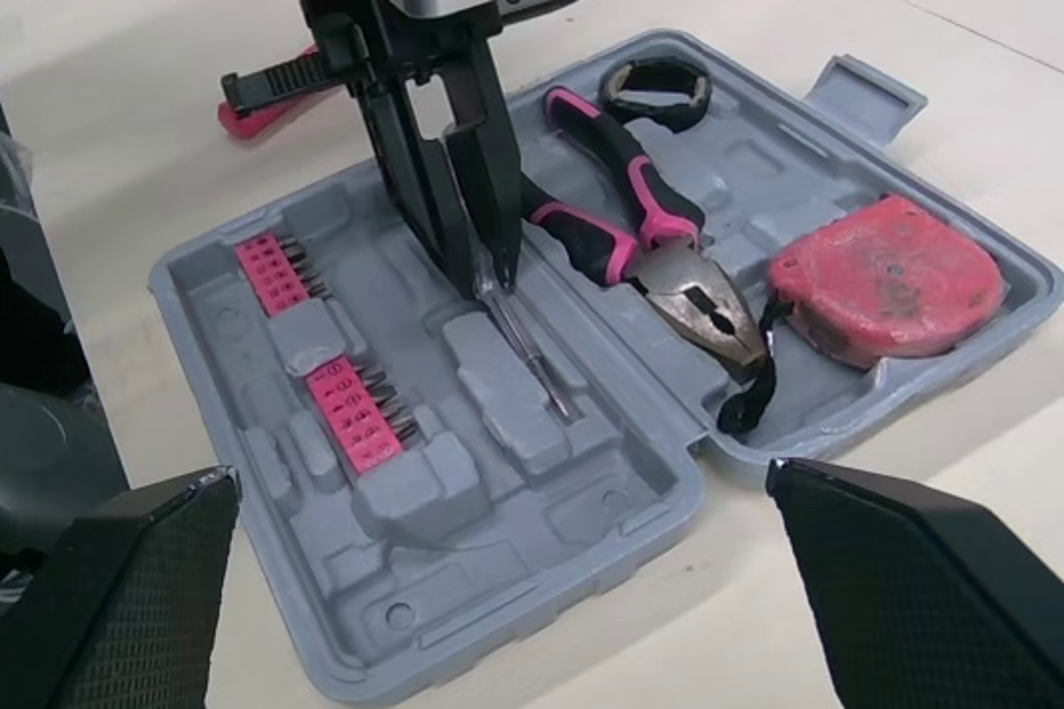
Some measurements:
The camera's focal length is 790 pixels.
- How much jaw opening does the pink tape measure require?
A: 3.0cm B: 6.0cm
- B
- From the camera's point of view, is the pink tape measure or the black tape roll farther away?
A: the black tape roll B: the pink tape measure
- A
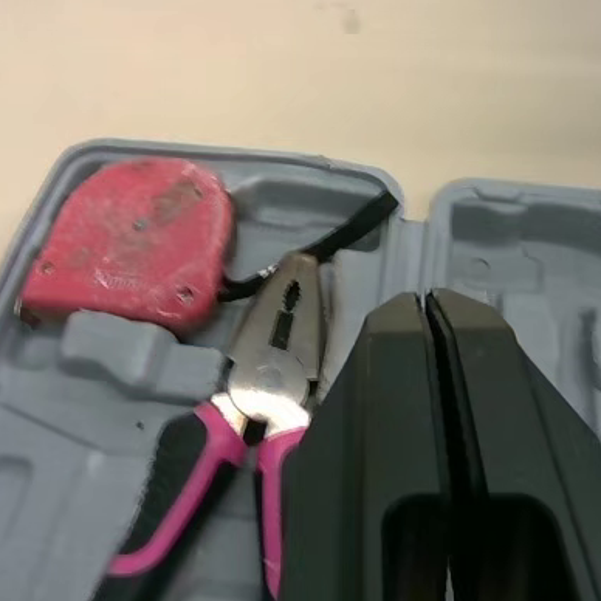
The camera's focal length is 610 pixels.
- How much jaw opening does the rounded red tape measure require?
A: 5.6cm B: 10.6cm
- A
